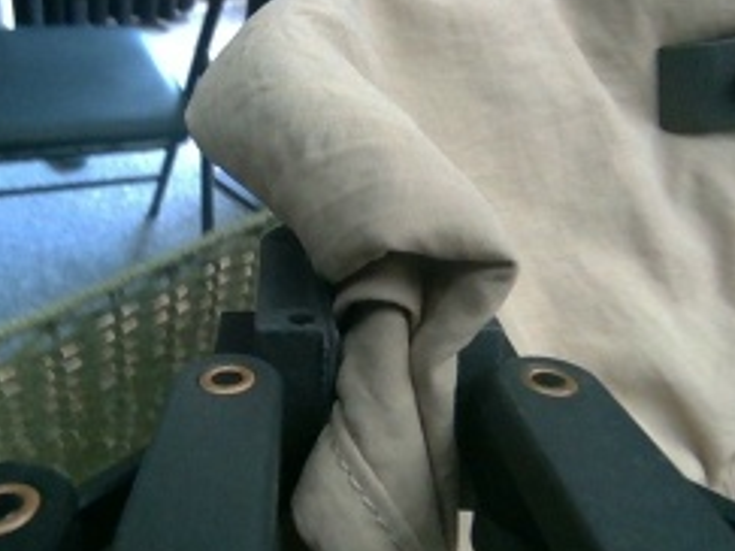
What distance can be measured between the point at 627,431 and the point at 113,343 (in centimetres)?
24.6

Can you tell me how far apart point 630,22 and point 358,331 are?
0.487ft

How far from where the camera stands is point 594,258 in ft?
0.582

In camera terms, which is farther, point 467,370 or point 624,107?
point 624,107

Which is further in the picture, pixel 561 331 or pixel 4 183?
pixel 4 183

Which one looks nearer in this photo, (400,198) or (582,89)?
(400,198)

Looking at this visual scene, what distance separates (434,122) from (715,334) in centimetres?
9.0

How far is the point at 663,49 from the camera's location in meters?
0.186

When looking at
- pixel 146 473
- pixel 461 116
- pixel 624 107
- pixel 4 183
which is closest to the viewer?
pixel 146 473

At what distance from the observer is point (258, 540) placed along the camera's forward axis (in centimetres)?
5.4

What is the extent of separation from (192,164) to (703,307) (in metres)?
1.588

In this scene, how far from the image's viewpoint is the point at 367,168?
3.42 inches

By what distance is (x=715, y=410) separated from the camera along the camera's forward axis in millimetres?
160

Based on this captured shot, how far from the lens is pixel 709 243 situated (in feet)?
0.616

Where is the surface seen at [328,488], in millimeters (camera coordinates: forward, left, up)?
(79, 5, -25)

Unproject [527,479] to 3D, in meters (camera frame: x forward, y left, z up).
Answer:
(0.065, -0.015, -0.019)

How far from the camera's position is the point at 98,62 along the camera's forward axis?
1.020m

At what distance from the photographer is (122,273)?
0.260 metres

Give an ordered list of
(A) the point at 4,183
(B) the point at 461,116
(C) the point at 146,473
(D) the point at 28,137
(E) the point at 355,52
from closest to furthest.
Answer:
(C) the point at 146,473
(E) the point at 355,52
(B) the point at 461,116
(D) the point at 28,137
(A) the point at 4,183

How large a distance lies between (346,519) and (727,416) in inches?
4.65

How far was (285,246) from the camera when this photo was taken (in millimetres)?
101

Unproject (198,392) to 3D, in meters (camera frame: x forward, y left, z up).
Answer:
(0.072, 0.019, -0.013)

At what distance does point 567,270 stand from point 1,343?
19.2 centimetres
